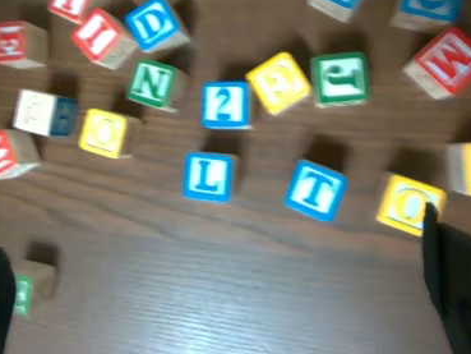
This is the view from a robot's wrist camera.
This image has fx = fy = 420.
the blue-lettered cube at (317,189) physical width: 0.032 metres
estimated width of the yellow block at (277,79): 0.032 metres
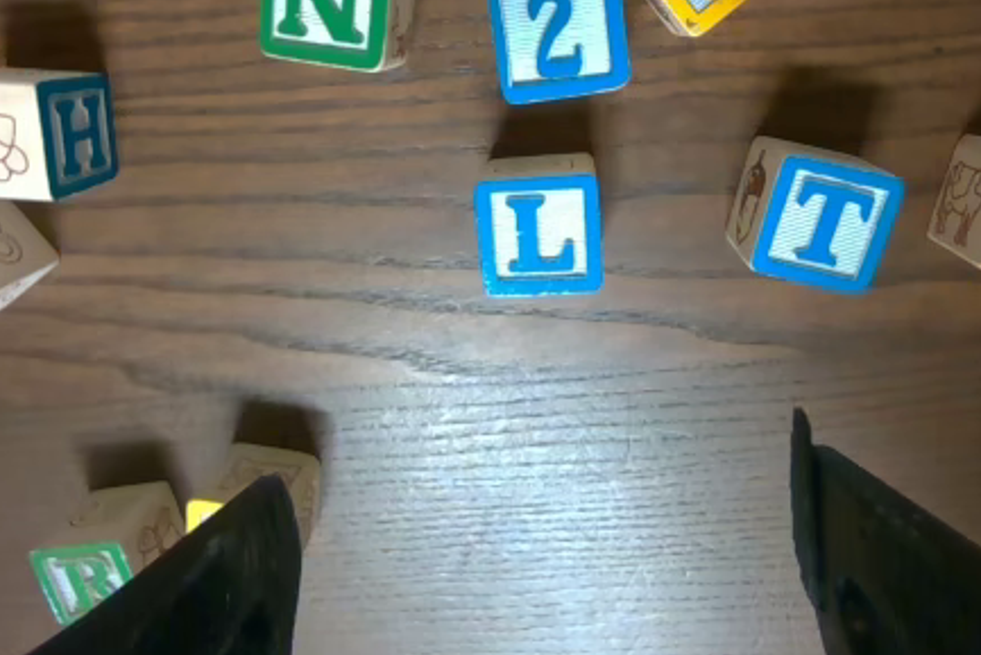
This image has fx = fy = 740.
the blue block at (832,214) physical width: 0.030 metres
